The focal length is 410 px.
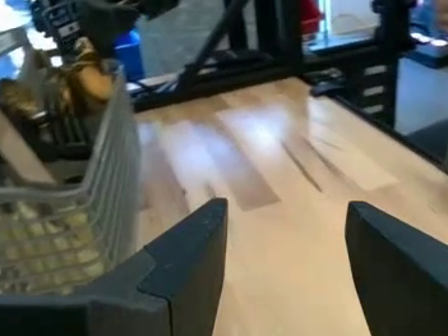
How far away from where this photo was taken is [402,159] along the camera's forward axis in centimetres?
48.3

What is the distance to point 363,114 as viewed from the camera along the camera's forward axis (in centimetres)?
59.6

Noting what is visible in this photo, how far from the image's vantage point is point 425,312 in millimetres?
65

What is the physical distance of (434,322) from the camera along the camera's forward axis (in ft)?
0.20

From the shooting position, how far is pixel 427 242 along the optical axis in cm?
7.7

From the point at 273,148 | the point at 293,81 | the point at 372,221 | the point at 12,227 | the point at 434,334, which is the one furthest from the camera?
the point at 293,81

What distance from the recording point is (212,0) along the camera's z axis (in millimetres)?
2273

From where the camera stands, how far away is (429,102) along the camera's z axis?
2181mm

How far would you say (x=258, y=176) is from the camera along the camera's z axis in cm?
49.6

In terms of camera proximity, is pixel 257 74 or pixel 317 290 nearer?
pixel 317 290

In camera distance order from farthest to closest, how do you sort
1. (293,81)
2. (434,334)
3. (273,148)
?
(293,81), (273,148), (434,334)

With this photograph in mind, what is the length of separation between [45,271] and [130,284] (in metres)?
0.27

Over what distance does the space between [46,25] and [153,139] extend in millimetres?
215

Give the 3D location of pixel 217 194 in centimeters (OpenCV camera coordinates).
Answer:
(-0.6, 3.0, 47.7)

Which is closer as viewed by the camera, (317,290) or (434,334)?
(434,334)

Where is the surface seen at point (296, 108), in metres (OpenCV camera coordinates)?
(0.116, -0.096, 0.649)

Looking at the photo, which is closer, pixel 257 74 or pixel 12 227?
pixel 12 227

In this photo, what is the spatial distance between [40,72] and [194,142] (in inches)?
9.31

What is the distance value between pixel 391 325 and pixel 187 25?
2.41 m

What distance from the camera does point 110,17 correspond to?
1.568 ft

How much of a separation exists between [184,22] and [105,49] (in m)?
1.94

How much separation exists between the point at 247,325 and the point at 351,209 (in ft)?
0.81

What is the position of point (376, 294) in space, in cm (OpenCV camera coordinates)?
(3.2, 2.6, 8.5)
